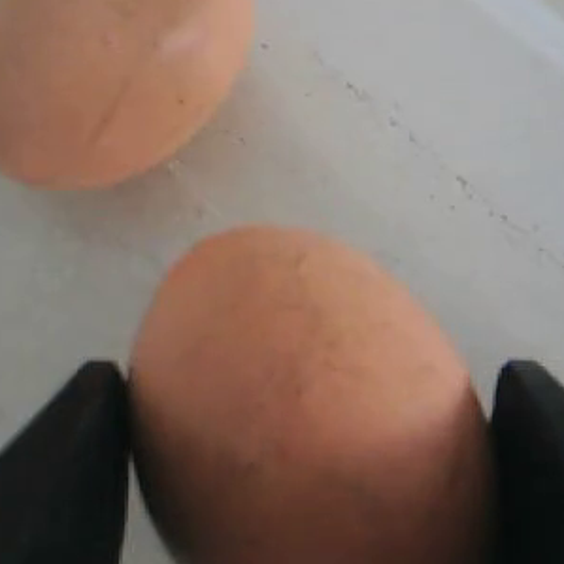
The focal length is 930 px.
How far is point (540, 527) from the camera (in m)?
0.10
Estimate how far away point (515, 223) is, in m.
0.19
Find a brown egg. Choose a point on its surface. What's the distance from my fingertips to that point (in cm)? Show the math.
Where the fingertips would meet: pixel (311, 428), depth ~ 12.0 cm
Brown egg: pixel (312, 447), depth ~ 9.8 cm
Ahead = object depth - fingertip depth = 9.8 - 12.0 = -2.2 cm
Right of the fingertips ~ 0.0 cm
Down from the fingertips ~ -0.4 cm
Distance = sqrt(ahead**2 + right**2 + down**2) = sqrt((-2.2)**2 + 0.0**2 + (-0.4)**2) = 2.2 cm
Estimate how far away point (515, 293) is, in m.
0.18
